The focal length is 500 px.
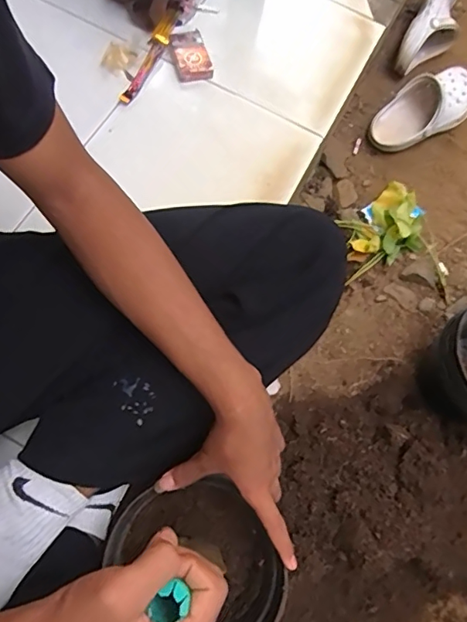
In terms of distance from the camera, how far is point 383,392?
81.0 centimetres

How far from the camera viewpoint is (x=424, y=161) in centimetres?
101.7

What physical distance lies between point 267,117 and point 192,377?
50.9cm

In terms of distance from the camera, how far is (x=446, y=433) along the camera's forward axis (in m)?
0.795

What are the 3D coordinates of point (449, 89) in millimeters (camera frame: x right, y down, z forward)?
(444, -456, 1032)

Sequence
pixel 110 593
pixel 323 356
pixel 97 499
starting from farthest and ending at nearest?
pixel 323 356, pixel 97 499, pixel 110 593

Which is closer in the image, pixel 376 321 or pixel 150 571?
pixel 150 571

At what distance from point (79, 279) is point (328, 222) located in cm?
27.0

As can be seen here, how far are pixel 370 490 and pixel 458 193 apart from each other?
2.038 ft

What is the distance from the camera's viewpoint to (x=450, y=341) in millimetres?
696

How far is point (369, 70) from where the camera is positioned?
1.139m

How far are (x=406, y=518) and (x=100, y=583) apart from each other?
49.9 centimetres

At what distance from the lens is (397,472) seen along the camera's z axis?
0.703m

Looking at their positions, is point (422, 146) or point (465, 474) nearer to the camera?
point (465, 474)

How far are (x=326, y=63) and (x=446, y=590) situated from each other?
0.852 metres

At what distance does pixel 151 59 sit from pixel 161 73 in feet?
0.080

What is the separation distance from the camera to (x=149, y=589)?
297mm

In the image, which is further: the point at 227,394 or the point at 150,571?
the point at 227,394

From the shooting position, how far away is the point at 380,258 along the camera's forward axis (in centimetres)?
91.8

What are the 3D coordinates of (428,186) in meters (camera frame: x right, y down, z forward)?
(0.386, -0.247, 0.999)

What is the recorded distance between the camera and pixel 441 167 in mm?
1021

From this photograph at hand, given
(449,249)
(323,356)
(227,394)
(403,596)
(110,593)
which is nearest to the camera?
(110,593)

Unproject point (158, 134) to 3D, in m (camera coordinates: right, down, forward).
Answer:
(-0.116, -0.272, 0.767)
